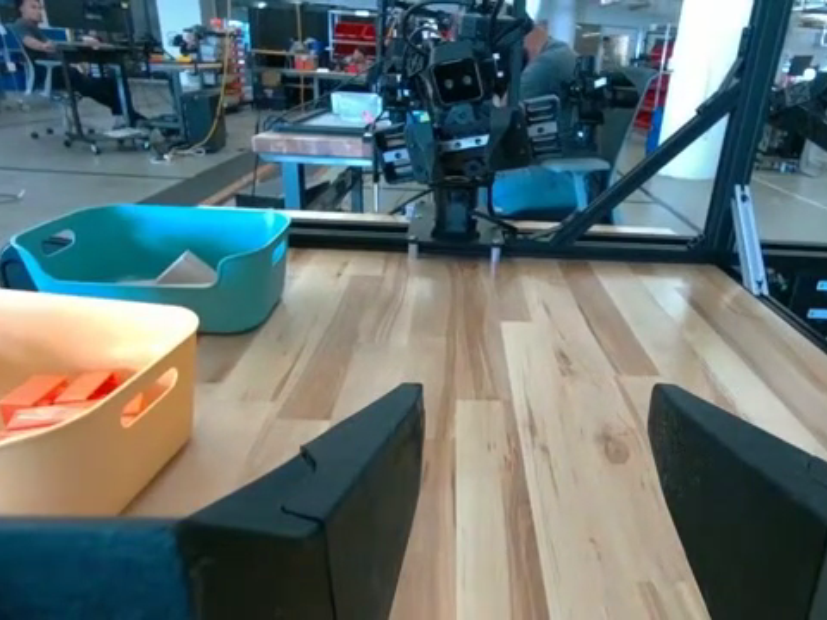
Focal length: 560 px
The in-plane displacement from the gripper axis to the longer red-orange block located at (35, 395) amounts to 29.3 cm left and 10.5 cm down.
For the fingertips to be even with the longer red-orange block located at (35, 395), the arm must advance 20.2 cm.
